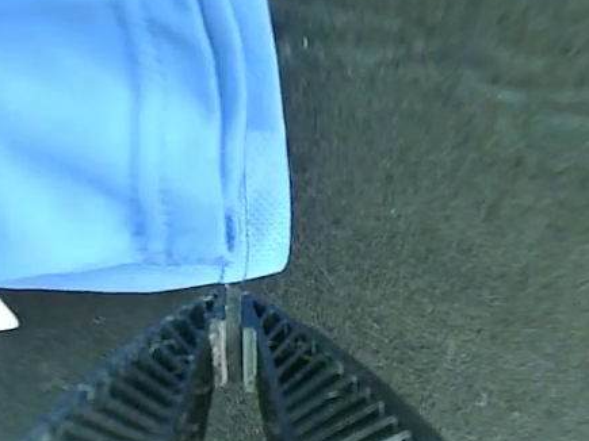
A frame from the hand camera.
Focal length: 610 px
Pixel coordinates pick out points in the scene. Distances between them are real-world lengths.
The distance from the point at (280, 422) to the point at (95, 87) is 3 inches.
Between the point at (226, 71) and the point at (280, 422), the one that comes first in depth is the point at (280, 422).
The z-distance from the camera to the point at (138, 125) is 5 inches.
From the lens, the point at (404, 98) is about 6 inches away.
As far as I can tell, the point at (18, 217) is 5 inches from the camera.
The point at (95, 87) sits 5 inches from the camera.
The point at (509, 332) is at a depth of 7 inches.
